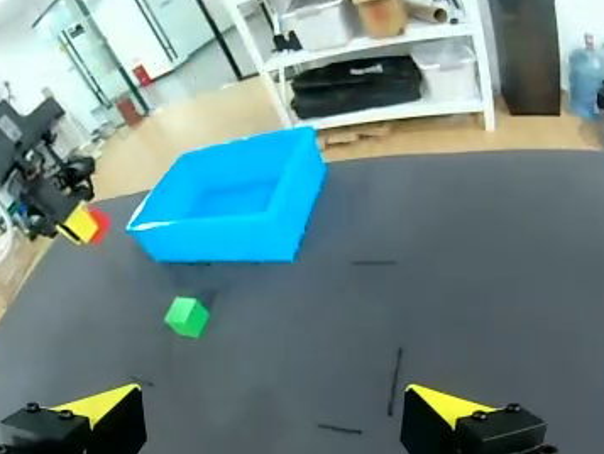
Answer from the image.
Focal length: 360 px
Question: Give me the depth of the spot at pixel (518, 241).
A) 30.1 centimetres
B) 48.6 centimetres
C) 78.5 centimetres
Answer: A

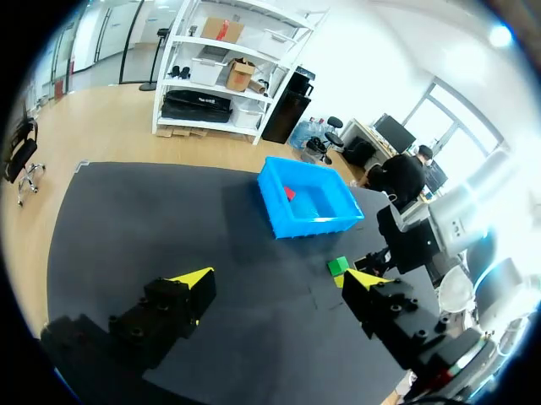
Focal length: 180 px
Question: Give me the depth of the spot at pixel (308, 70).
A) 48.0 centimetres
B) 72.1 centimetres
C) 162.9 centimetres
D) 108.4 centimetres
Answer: C

